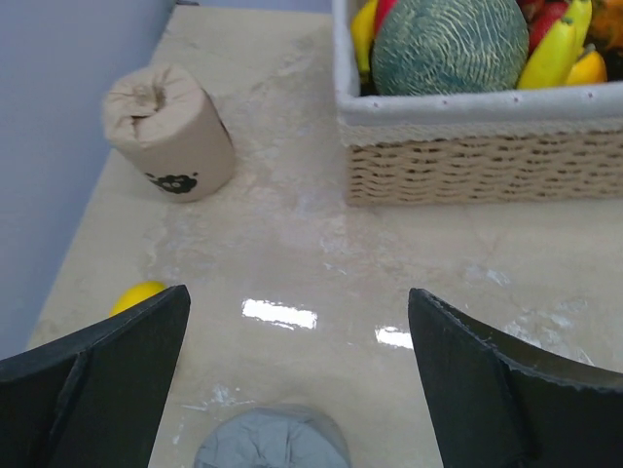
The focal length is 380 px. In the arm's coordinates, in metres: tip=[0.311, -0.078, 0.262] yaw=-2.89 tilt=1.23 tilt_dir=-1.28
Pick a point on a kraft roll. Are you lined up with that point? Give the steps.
Kraft roll: pixel (170, 132)
Spot straight below the gripper: (333, 355)
Offset right in the picture ≈ -0.144 m
Offset up in the picture ≈ 0.192 m
Picture right, in the arm's axes = (cos(yaw), sin(yaw)) = (cos(-2.89), sin(-2.89)) = (-0.969, -0.249)
Picture up, in the arm's axes = (-sin(yaw), cos(yaw)) = (0.249, -0.969)
Move = offset right * picture right + offset up * picture up = -0.144 * (-0.969, -0.249) + 0.192 * (0.249, -0.969) = (0.187, -0.150) m
Goal = tip + move = (0.311, -0.078) + (0.187, -0.150) = (0.498, -0.228) m
Distance to move = sqrt(0.187^2 + (-0.150)^2) = 0.240 m
Lined up (within 0.02 m)? 0.240 >= 0.02, so no
